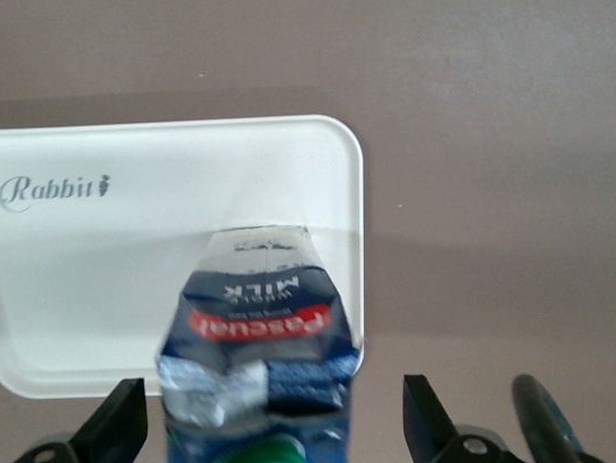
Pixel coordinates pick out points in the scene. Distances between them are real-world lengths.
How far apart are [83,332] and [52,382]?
0.058 meters

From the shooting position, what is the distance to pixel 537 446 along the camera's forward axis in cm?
10.6

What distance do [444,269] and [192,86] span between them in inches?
9.27

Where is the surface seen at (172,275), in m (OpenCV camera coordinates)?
(-0.105, 0.034, 0.339)

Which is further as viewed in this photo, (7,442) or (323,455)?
(7,442)

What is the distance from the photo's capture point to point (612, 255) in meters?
0.342

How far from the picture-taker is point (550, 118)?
314 millimetres

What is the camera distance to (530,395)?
0.433ft

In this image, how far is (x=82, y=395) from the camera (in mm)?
370

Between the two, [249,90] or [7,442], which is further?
[7,442]

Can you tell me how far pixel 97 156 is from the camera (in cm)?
31.4

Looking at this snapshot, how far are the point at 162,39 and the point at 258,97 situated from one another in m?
0.076

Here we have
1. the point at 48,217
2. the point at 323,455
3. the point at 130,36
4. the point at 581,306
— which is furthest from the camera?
the point at 581,306

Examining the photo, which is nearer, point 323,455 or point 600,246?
point 323,455

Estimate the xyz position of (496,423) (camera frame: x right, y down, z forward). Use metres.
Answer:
(0.165, 0.168, 0.385)

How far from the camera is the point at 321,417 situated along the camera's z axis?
0.146 meters

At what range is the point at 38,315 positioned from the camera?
13.77 inches

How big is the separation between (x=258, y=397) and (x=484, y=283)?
10.17 inches

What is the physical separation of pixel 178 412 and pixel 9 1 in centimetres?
30.8

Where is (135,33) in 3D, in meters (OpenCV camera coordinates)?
(-0.120, -0.138, 0.297)

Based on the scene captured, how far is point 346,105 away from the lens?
0.311 m

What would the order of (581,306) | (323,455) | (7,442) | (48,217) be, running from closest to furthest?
(323,455) < (48,217) < (581,306) < (7,442)

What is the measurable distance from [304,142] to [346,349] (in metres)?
0.186
